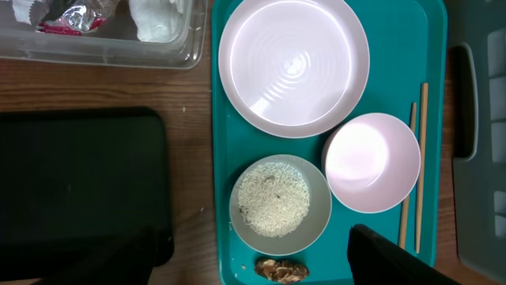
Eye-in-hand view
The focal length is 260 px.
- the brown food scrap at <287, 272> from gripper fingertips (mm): 275
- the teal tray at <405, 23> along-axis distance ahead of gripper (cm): 30.5
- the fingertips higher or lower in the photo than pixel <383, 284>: higher
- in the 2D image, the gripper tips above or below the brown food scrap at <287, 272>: above
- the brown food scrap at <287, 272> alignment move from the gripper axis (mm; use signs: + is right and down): (+44, +224)
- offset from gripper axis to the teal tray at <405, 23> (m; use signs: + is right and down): (+0.202, -0.066)
